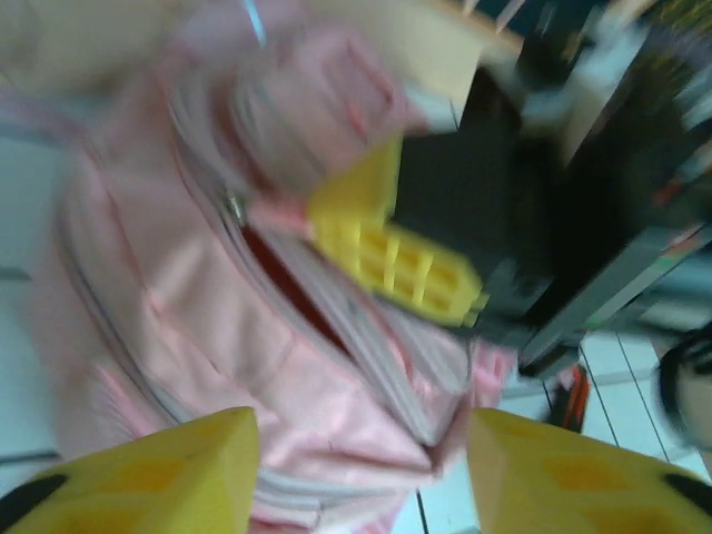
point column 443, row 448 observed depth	246 millimetres
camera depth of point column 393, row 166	128 millimetres
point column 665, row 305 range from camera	124 millimetres
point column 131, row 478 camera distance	67 millimetres
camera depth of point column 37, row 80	255 millimetres
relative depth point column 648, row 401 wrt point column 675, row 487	512 millimetres
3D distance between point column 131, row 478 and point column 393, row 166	98 millimetres
